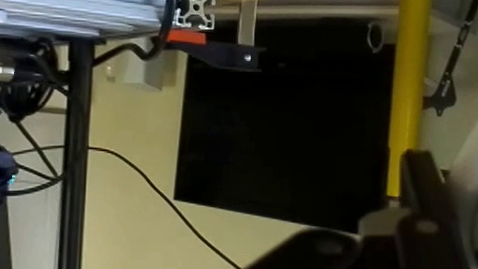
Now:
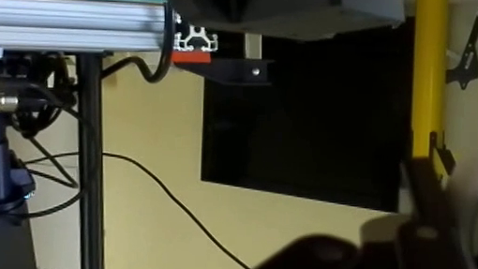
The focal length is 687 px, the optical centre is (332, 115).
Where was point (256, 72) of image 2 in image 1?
[247, 58]
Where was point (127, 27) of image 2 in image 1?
out of view
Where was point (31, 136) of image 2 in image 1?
[18, 120]
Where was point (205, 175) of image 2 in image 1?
[178, 195]
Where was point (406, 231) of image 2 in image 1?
on the gripper
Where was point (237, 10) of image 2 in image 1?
out of view
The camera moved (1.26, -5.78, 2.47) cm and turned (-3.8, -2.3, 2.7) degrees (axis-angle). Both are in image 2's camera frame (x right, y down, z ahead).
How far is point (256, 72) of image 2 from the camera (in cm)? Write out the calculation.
Match in image 1: (247, 58)
Lens distortion: small
Corrected for the turn = (247, 58) rotated by (3.8, 2.3, -2.7) degrees = (271, 16)
Disparity in y = 16 - 72 = -56 px
Pixels from centre = 16 - 115 = -99 px
Depth = (focal length × move down - pixels from centre × move ahead) / disparity = (687 × (-5.78) - (-99) × 2.47) / (-56) = (-3970.86 - (-244.53)) / (-56) = -3726.33 / (-56) = 66.5 cm
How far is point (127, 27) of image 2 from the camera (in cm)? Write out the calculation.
Match in image 1: out of view, so can't triangulate
Depth ≈ 56.8 cm
